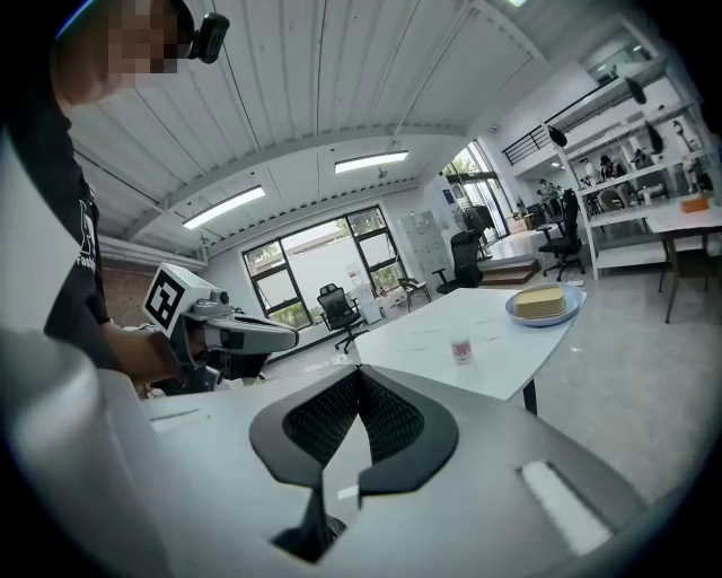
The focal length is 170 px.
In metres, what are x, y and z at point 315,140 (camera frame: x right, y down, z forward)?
(-0.573, -1.755, 1.696)

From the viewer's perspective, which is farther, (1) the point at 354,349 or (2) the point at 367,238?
(2) the point at 367,238

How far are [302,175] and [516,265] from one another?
3933 millimetres

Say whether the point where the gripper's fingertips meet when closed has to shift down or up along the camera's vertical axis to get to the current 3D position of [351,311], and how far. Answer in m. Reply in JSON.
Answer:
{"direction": "down", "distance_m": 0.453}

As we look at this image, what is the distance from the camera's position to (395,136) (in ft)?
6.36

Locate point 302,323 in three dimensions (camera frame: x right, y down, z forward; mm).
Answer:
(-1358, 923, 3748)

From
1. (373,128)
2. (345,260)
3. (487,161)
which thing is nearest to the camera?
(373,128)

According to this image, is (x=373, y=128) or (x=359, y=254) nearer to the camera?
(x=373, y=128)

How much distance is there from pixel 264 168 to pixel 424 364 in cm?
271.8

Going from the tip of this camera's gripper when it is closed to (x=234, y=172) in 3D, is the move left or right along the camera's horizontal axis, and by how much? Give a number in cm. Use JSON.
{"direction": "left", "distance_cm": 147.2}

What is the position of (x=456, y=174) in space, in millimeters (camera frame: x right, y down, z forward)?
(3147, -3634, 4692)

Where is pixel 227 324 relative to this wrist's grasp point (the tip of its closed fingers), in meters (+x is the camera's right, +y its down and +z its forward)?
(-0.135, -0.009, 0.043)

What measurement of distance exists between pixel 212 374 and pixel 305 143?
2.41 metres

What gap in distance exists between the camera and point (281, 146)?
160.7 centimetres

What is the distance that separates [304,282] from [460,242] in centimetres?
322.5

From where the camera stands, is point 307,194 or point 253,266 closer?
point 307,194

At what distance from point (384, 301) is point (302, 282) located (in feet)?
6.16

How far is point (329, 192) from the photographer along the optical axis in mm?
3319

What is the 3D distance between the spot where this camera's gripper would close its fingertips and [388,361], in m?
0.49

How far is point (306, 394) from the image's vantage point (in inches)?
2.81

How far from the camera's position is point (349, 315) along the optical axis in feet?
9.49

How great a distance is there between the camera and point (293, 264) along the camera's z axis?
375.6 centimetres

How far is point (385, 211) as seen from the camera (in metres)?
3.98

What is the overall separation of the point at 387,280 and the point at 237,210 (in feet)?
11.60

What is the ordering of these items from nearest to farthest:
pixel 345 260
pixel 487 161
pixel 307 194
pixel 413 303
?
pixel 307 194
pixel 413 303
pixel 345 260
pixel 487 161

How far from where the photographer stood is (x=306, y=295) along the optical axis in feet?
12.40

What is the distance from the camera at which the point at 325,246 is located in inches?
154.61
